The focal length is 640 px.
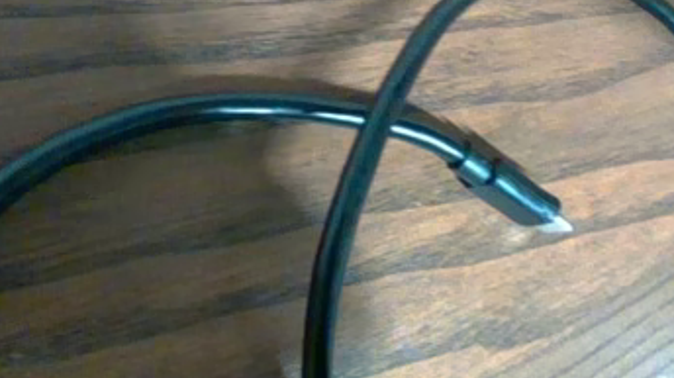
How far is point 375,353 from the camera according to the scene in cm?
11.8

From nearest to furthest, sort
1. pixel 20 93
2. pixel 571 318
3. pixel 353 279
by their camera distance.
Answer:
pixel 20 93 < pixel 353 279 < pixel 571 318

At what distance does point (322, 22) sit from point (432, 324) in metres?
0.060

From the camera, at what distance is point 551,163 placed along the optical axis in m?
0.140

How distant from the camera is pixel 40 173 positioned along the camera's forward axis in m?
0.093

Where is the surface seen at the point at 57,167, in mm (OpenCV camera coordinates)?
(-39, -3, 94)

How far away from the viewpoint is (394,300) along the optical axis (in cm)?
12.0

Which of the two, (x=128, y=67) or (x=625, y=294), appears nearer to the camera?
(x=128, y=67)

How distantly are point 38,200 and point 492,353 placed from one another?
0.090 m

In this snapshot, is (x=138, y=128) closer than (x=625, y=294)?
Yes

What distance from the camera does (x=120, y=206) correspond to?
0.098m

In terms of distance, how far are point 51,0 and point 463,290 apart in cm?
8.7

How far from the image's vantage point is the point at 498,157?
0.127 meters

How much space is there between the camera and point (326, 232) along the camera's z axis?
11.0 cm

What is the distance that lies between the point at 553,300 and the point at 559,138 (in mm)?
37

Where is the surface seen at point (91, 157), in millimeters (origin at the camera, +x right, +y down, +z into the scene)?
(-35, -4, 97)

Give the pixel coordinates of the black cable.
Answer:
(337,232)

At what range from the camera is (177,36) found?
10.3 centimetres
